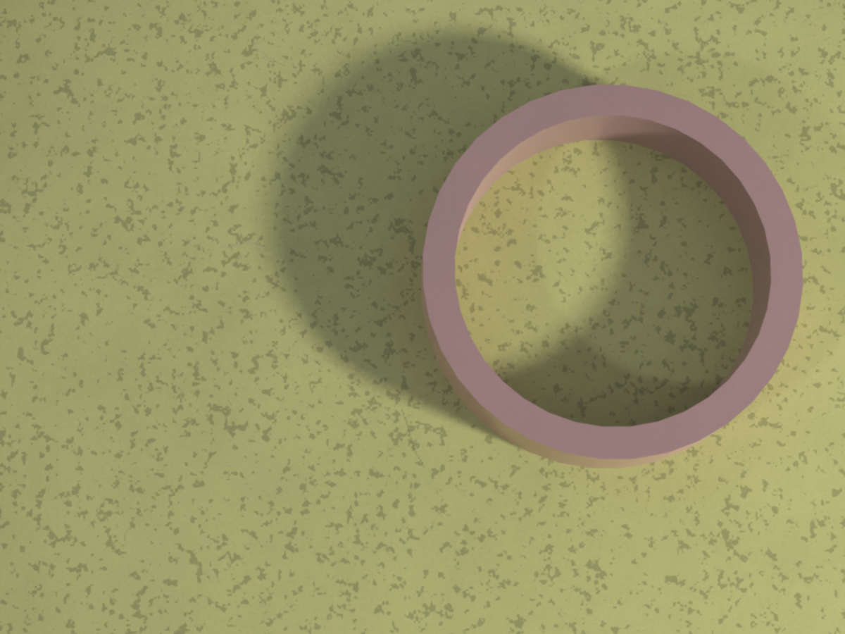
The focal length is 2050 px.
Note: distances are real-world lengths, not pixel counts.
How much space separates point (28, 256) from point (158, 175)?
3.8cm

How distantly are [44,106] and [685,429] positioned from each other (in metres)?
0.181

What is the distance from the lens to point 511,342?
51.2cm

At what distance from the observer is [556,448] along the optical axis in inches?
19.05

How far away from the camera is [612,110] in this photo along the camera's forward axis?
0.497 m

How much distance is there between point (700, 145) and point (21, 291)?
0.564 ft

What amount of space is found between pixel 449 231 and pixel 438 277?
0.011 metres

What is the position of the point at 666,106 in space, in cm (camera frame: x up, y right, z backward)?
(5.1, 5.9, -49.8)

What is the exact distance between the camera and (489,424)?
0.505m

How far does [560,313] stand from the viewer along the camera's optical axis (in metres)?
0.513

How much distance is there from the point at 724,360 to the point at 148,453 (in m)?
0.145

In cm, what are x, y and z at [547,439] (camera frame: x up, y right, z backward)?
(-2.9, 3.0, -48.4)

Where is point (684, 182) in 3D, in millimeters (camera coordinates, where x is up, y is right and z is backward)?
(34, 66, -519)

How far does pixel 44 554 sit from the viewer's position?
50.1 cm

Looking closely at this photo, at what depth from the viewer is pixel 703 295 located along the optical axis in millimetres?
515

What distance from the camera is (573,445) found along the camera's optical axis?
0.484 m

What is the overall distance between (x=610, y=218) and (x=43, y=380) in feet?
0.484

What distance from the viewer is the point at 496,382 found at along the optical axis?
48.6cm
